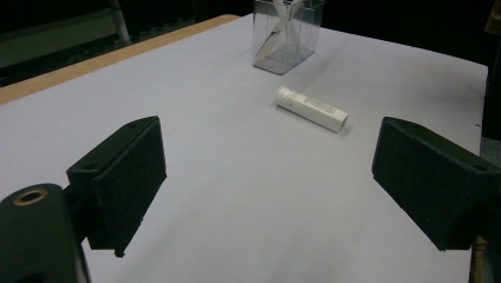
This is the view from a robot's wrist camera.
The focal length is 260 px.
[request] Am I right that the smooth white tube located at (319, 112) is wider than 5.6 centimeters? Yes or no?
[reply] No.
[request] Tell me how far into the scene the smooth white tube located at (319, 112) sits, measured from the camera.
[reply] ~11.8 inches.
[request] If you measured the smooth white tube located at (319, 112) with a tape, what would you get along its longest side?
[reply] ~3.5 inches.
